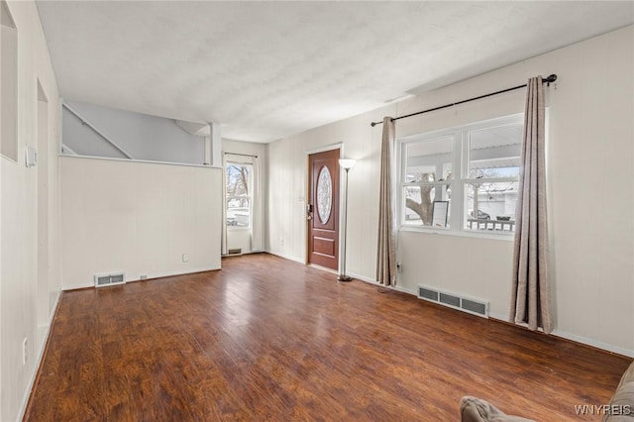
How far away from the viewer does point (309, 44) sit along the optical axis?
9.44 ft

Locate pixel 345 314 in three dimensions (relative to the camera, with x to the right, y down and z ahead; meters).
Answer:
(0.31, 1.15, 3.56)

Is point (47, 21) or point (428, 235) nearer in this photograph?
point (47, 21)

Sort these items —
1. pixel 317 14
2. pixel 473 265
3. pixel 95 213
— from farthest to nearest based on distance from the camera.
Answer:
pixel 95 213
pixel 473 265
pixel 317 14

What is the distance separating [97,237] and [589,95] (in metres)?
5.99

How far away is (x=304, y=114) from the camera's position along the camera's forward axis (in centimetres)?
512

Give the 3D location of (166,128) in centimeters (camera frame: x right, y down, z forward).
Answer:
(-280, -154, 599)

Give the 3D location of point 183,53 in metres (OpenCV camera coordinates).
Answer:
(-1.29, -1.52, 3.11)

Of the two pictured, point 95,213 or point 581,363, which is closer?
point 581,363

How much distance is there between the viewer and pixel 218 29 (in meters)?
2.67

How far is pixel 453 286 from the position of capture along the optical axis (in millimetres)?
3820

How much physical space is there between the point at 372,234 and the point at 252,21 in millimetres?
3249

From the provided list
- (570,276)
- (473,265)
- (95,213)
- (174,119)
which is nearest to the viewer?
(570,276)

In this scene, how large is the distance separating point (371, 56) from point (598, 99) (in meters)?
1.99

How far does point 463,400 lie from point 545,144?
121 inches

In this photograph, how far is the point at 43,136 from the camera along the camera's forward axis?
10.3 ft

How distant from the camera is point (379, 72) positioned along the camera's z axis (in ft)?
11.4

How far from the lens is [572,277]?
290cm

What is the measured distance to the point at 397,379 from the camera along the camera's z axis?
2.26 meters

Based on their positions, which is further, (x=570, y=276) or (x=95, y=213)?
(x=95, y=213)

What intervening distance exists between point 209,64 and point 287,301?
2827 millimetres

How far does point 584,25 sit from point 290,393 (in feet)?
11.7

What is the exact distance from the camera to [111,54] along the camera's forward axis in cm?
315
